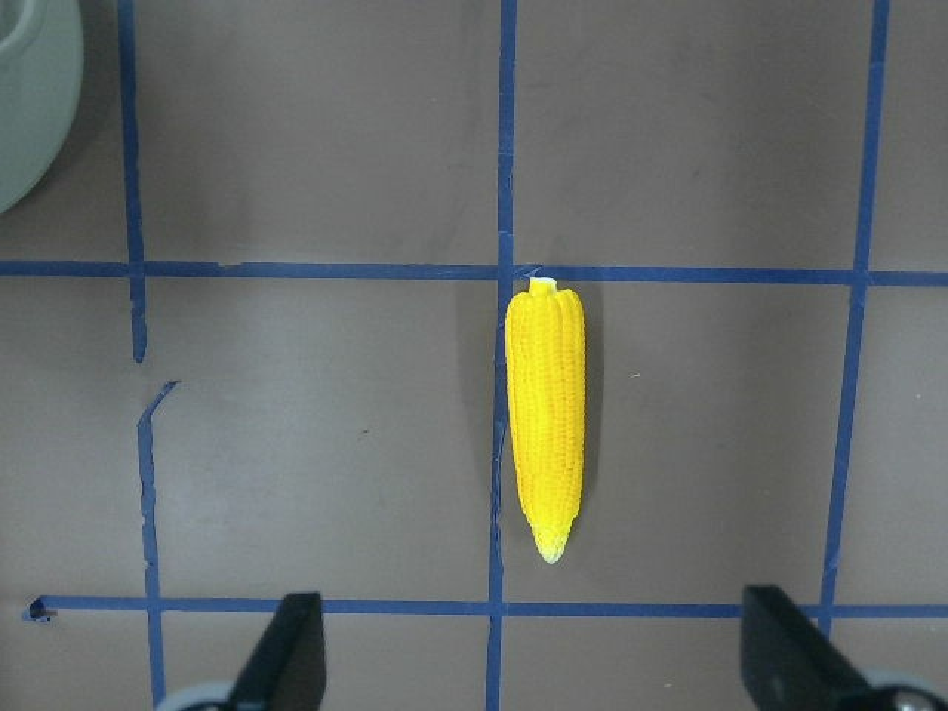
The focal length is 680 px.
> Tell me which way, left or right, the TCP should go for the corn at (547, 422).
Right.
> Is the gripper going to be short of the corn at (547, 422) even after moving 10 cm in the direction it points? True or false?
True
